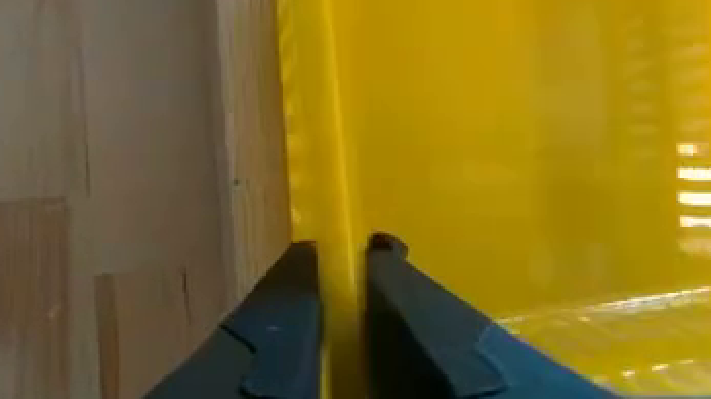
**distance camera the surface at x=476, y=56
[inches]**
Approximately 8.4 inches.

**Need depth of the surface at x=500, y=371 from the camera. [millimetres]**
Approximately 67 millimetres.

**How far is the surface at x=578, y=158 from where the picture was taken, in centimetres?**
Approximately 23.0 centimetres.

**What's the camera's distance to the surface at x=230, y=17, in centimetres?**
Approximately 18.5 centimetres.

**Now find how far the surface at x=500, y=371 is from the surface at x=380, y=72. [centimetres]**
Approximately 14.5 centimetres.

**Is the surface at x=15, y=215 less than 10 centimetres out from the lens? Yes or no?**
No.

